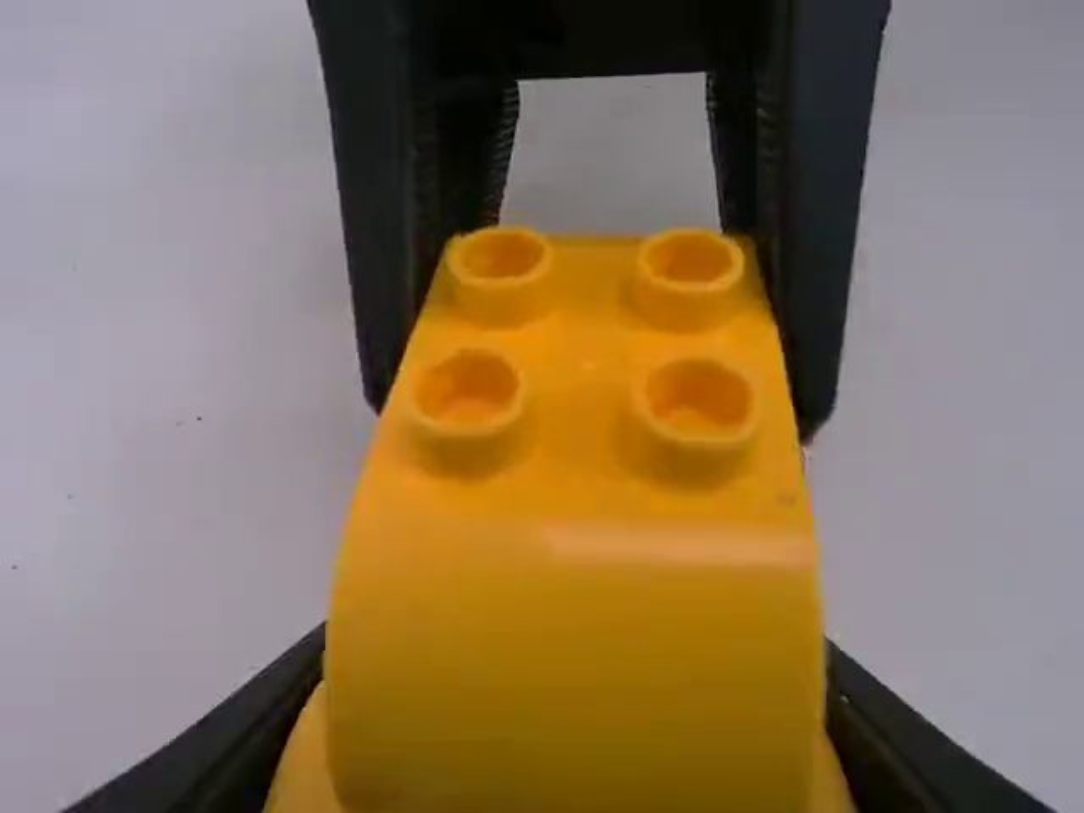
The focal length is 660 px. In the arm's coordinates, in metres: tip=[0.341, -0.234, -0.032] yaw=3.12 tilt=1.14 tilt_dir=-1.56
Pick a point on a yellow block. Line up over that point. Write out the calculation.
Yellow block: at (576, 661)
Going straight down, the gripper lands at: (559, 653)
Error right in the picture ≈ 0.004 m
Error up in the picture ≈ -0.018 m
Picture right, in the arm's axes = (cos(yaw), sin(yaw)) = (cos(3.12), sin(3.12)) = (-1.000, 0.022)
Picture up, in the arm's axes = (-sin(yaw), cos(yaw)) = (-0.022, -1.000)
Move = error right · picture right + error up · picture up = 0.004 · (-1.000, 0.022) + (-0.018) · (-0.022, -1.000) = (-0.004, 0.018) m
Goal = tip + move = (0.341, -0.234) + (-0.004, 0.018) = (0.337, -0.216) m
Length of the move = √((-0.004)² + 0.018²) = 0.018 m
Lined up to begin with (within 0.02 m)? 0.018 < 0.02, so yes
